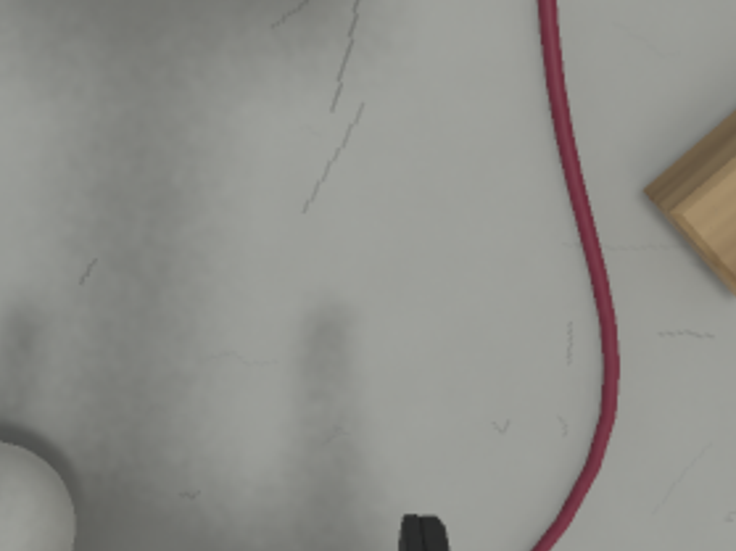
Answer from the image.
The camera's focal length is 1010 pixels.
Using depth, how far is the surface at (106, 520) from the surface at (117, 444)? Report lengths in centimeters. Roughly 1.9 cm.
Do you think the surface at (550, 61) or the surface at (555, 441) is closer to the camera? That's the surface at (550, 61).
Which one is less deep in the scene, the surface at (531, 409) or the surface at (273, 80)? Closer: the surface at (273, 80)
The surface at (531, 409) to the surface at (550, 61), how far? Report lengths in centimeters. Close to 7.1 cm.
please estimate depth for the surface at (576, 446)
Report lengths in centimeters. Depth: 21.4 cm.
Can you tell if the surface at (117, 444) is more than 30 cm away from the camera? Nope
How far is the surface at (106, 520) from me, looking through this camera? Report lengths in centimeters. Depth: 21.1 cm.
